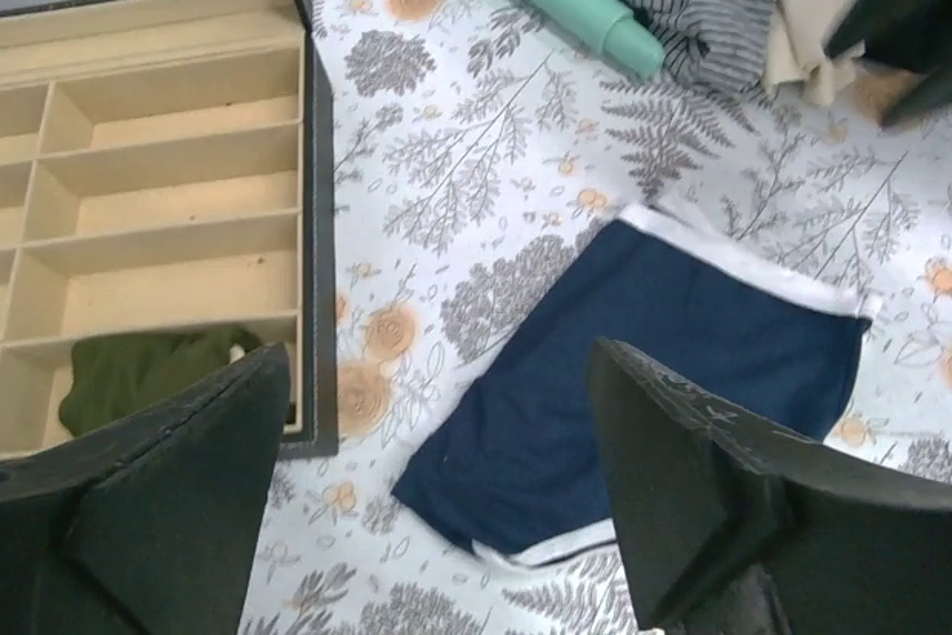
Operator: If someone accidentally deleted half the image and the underwear at <665, 288> vanished, which half went, right or left?
Robot: Right.
Operator: If the gripper was sweeping rightward in the camera view to line up with the underwear at <665, 288> and stopped now, which describes its error, overshot or stopped short?
Robot: Stopped short.
Operator: Hit the green garment at <136, 366> from its right side, as seen in the image: would it move toward the picture's middle?
Robot: No.
